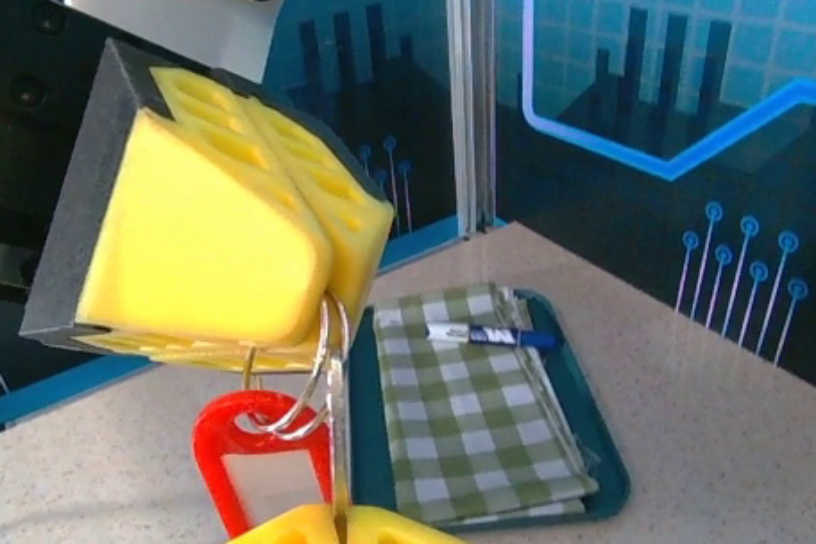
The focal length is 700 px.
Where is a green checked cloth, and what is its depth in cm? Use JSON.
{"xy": [484, 446], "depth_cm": 60.6}
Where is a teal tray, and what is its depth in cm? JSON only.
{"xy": [373, 476], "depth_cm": 59.0}
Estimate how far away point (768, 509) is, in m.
0.53
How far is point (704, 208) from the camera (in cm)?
66.9
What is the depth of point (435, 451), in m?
0.60
